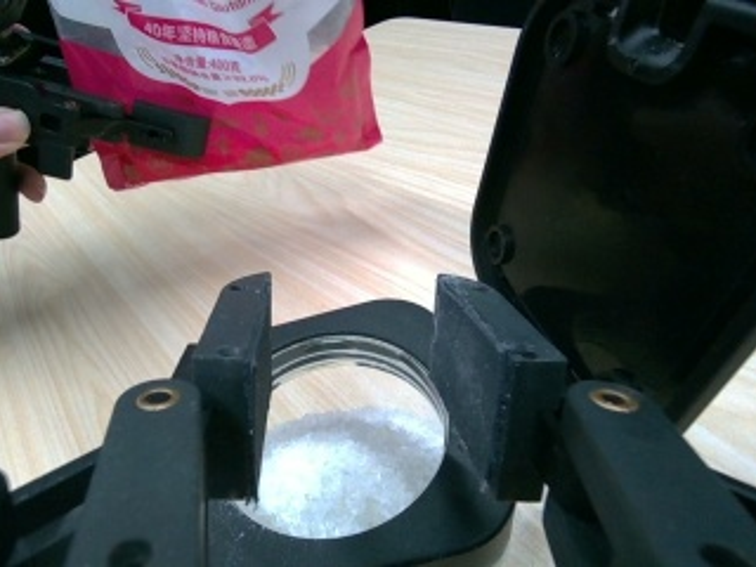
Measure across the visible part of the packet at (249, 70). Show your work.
True size ≈ 13.5 cm
Opposite edges: (91, 94), (367, 54)
Size in the image = √((367 - 91)² + (94 - 54)²) = 279 px
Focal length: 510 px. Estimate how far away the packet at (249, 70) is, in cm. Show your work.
Depth = focal length × true size / size in the image = 510 × 13.5 / 279 = 24.7 cm
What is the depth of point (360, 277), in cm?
28.6
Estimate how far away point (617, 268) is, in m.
0.091
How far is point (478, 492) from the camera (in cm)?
10.4
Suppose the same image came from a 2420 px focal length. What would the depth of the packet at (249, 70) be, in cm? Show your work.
Depth = focal length × true size / size in the image = 2420 × 13.5 / 279 = 117.1 cm
